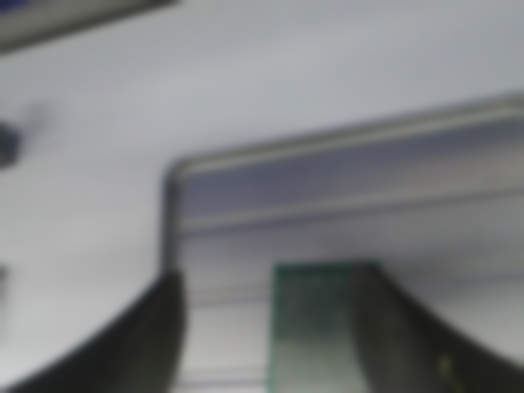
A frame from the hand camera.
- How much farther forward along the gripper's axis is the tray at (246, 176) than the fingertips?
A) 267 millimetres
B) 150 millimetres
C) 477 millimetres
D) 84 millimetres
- B)
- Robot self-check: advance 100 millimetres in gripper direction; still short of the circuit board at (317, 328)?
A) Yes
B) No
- B)
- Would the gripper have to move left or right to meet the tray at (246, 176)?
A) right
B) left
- B)
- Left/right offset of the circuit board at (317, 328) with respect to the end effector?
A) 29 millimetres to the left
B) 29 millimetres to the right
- B)
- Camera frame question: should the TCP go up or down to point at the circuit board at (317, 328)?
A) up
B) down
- B)
